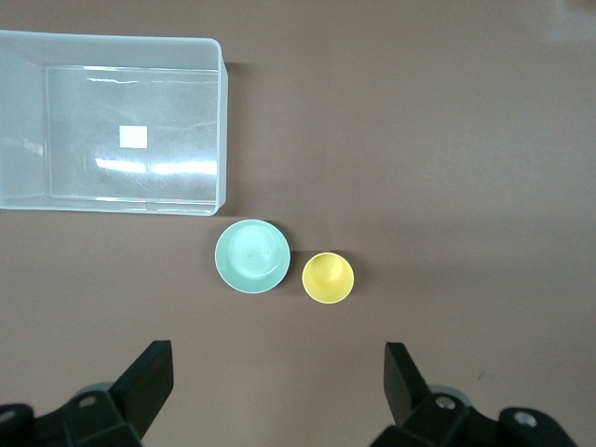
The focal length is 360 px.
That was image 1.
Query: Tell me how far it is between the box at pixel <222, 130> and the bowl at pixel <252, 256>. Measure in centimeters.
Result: 21.1
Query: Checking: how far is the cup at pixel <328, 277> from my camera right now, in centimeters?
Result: 60.1
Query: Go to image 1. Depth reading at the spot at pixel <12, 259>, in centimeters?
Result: 61.0
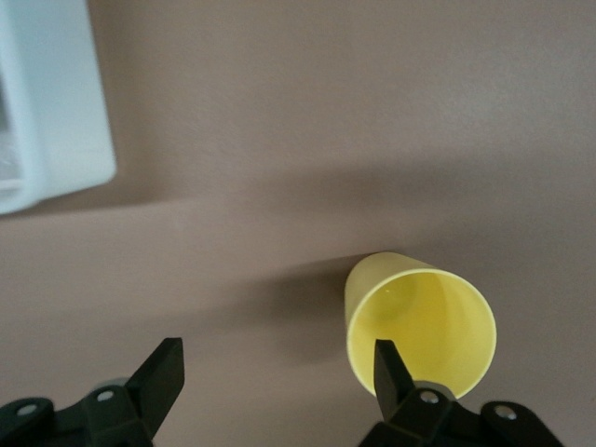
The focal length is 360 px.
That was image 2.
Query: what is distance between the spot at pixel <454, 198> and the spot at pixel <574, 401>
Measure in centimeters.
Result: 19.8
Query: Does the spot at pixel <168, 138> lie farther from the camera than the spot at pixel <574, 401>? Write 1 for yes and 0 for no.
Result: 0
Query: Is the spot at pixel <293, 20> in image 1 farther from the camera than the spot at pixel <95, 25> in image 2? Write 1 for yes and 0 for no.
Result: 1
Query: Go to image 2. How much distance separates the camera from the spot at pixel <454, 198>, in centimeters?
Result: 25.6
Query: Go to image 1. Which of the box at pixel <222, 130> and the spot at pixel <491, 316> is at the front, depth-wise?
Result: box at pixel <222, 130>
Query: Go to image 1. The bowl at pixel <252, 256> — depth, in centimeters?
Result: 61.5
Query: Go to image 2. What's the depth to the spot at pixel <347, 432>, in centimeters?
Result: 28.0
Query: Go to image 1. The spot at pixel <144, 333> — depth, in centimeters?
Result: 62.6
